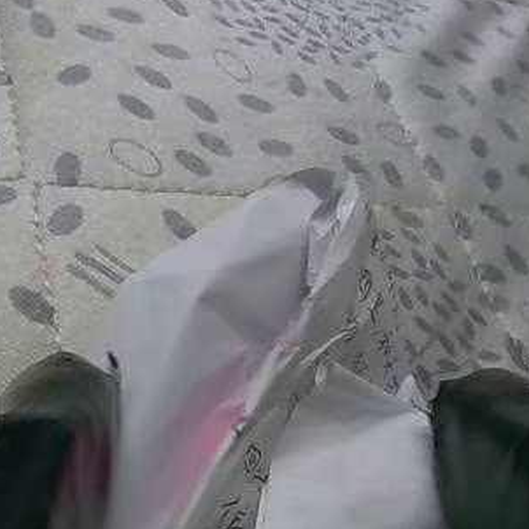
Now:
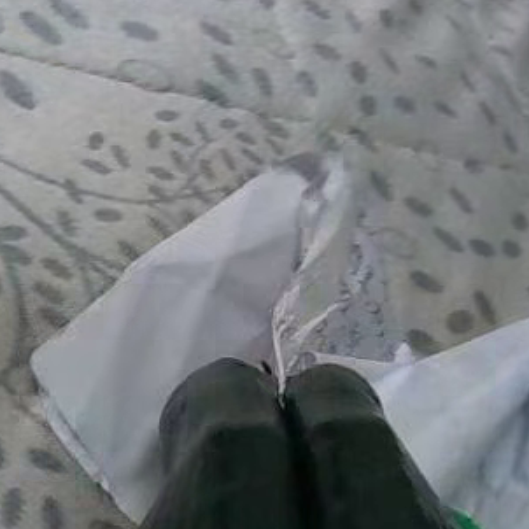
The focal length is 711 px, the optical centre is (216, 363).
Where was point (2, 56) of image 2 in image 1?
[164, 196]
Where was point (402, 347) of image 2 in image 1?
moved
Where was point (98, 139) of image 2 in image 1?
hidden
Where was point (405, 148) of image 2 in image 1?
out of view
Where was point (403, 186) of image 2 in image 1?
out of view
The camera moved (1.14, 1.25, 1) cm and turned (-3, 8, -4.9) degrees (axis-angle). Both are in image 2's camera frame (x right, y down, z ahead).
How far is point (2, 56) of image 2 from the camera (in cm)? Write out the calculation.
Match in image 1: (164, 196)
Lens distortion: small
Without the rotation = (164, 196) rotated by (3, -8, 4.9) degrees = (78, 144)
Disparity in y = 144 - 56 = 88 px
Pixels from centre = 144 - 363 = -219 px
Depth = (focal length * move down - pixels from centre * move ahead) / disparity = (711 * 1.25 - (-219) * 1) / 88 = (888.75 - (-219)) / 88 = 1107.75 / 88 = 12.6 cm
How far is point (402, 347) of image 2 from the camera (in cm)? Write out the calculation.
Match in image 1: it moved, so can't triangulate
Depth by eye ≈ 13.7 cm
